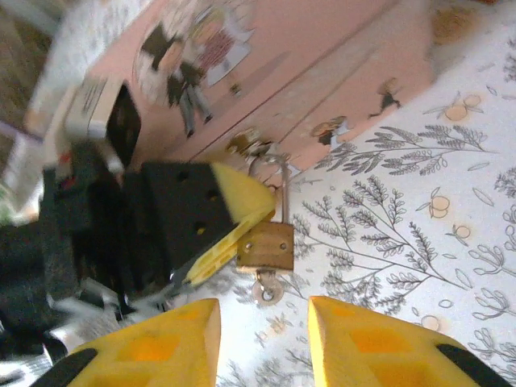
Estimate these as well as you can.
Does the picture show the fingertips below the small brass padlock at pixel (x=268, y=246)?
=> Yes.
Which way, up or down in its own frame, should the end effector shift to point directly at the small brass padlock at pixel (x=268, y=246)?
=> For pointing at the small brass padlock at pixel (x=268, y=246), the required vertical shift in the tool frame is down.
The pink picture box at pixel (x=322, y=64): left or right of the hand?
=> It's right for the pink picture box at pixel (x=322, y=64).
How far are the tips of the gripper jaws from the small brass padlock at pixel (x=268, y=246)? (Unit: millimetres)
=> Something like 69 millimetres.
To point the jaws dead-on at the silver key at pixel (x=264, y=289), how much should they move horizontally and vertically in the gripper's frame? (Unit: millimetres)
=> The in-plane displacement from the gripper axis to the silver key at pixel (x=264, y=289) amounts to 2 millimetres right and 41 millimetres down.
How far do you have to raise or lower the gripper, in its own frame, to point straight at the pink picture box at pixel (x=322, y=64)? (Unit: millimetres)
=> The up/down move of the end effector in its own frame that lines it up with the pink picture box at pixel (x=322, y=64) is 63 millimetres up.
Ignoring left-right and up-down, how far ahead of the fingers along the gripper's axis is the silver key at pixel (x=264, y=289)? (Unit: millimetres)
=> 56 millimetres forward.
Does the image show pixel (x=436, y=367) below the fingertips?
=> Yes.
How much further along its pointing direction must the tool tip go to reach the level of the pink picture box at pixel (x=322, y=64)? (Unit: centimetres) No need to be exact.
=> Looks like 10 centimetres.
